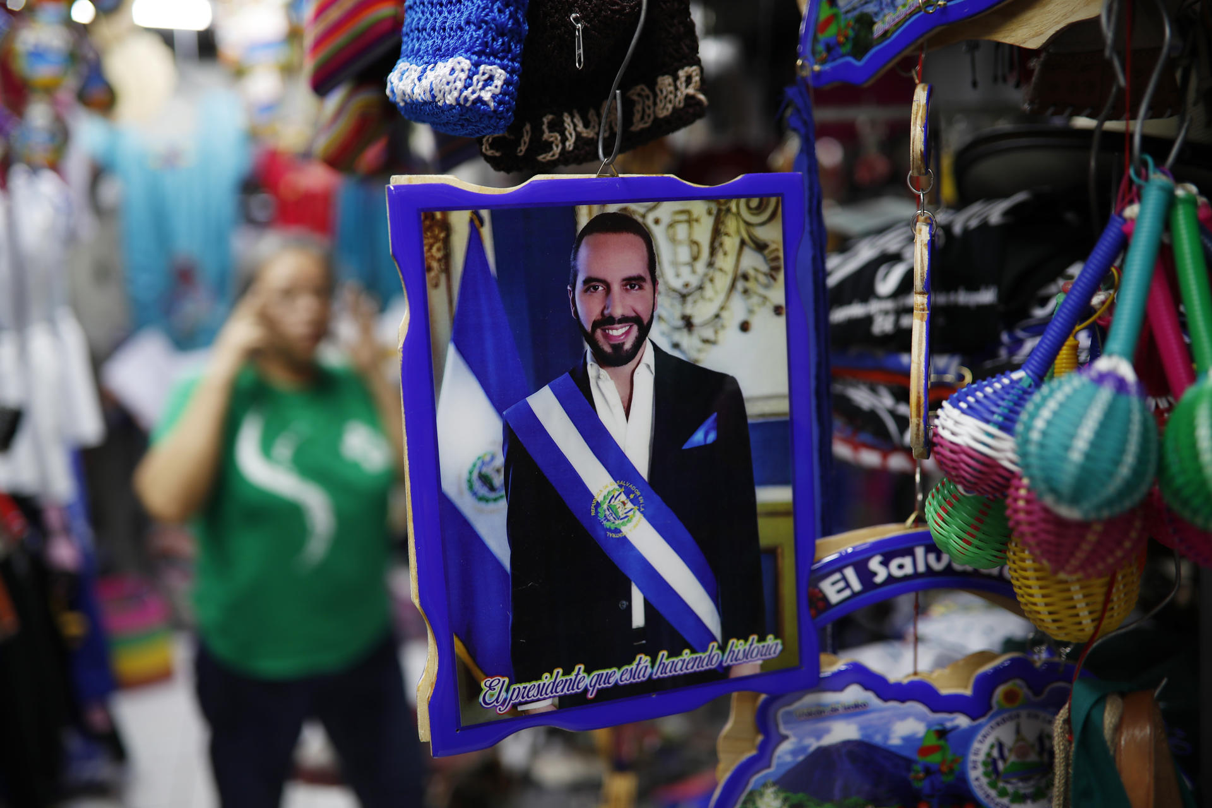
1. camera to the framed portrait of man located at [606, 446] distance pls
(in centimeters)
62.1
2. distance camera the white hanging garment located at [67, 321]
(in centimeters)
158.9
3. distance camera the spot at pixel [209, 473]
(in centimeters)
134.0
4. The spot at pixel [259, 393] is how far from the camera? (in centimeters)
138.0
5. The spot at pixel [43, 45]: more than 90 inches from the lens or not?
No
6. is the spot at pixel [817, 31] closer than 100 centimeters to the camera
Yes
